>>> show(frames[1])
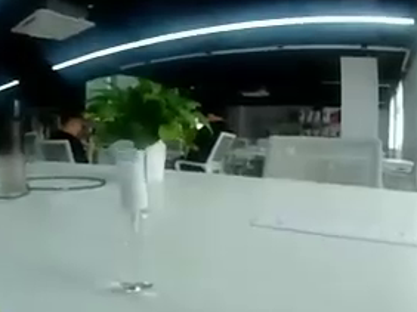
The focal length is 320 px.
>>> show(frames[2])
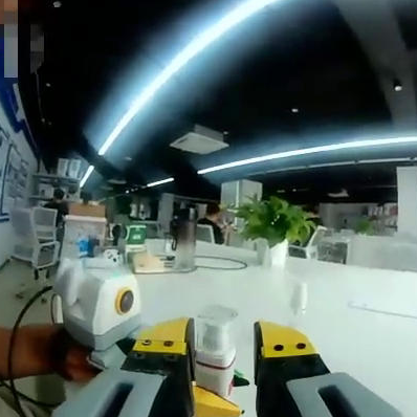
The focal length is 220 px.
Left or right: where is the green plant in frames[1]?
left
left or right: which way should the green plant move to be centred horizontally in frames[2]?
left
